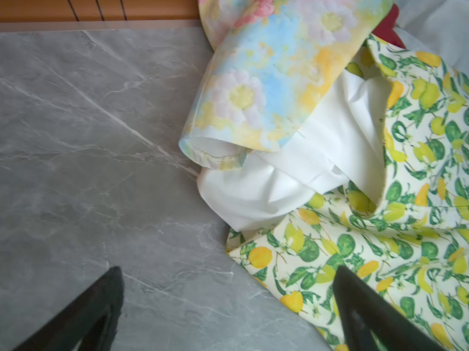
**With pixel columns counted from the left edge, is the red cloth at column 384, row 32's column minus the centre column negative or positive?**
positive

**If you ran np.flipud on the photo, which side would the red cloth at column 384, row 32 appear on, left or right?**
right

